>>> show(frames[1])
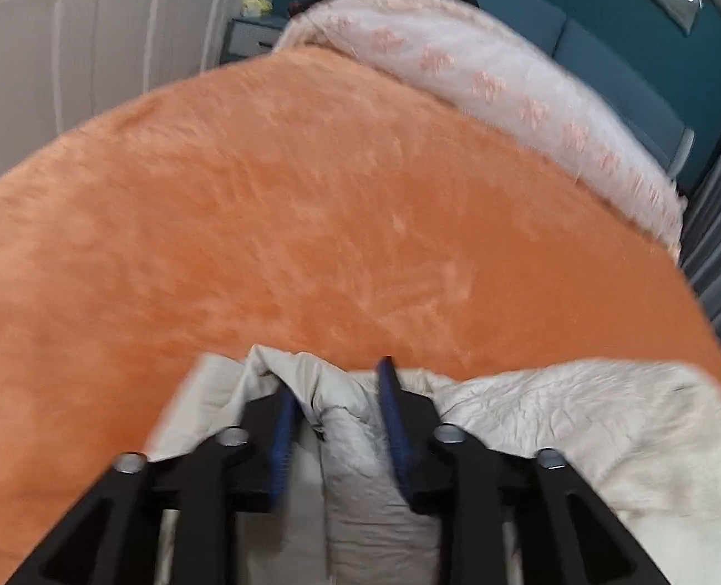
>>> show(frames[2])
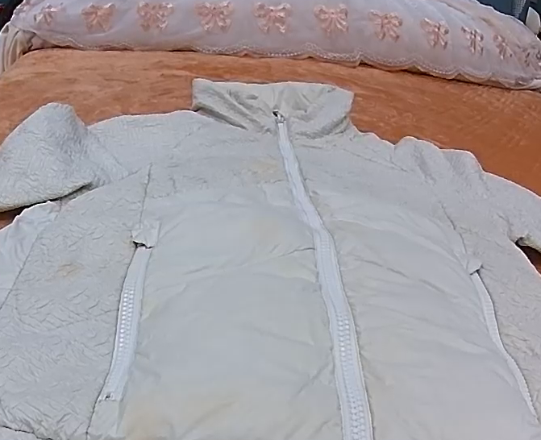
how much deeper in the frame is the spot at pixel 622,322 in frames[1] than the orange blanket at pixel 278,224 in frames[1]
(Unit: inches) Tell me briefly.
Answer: Roughly 5.7 inches farther from the camera.
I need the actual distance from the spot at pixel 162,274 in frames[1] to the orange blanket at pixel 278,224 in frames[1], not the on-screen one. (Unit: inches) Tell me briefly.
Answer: I get 4.1 inches.
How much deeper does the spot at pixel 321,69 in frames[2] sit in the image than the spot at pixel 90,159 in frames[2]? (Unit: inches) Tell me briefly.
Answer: Roughly 25.1 inches.
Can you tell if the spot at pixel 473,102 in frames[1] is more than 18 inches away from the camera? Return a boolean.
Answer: True
